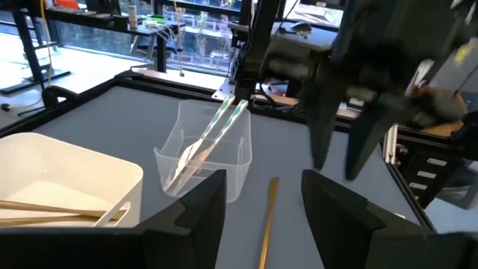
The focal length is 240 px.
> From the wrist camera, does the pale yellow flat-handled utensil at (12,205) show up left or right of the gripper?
left
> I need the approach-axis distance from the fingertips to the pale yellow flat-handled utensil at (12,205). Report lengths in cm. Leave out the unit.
12.2
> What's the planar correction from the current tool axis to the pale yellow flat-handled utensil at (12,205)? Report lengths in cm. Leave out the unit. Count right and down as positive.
[-25.9, 10.4]
